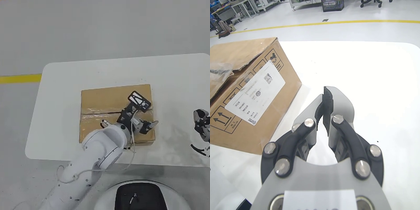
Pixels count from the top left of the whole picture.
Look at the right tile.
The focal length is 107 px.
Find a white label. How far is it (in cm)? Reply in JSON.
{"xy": [254, 97], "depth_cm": 21.8}
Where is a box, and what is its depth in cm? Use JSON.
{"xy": [248, 74], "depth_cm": 20.0}
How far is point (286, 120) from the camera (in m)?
0.297
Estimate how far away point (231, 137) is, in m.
0.187
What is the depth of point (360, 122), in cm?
24.9
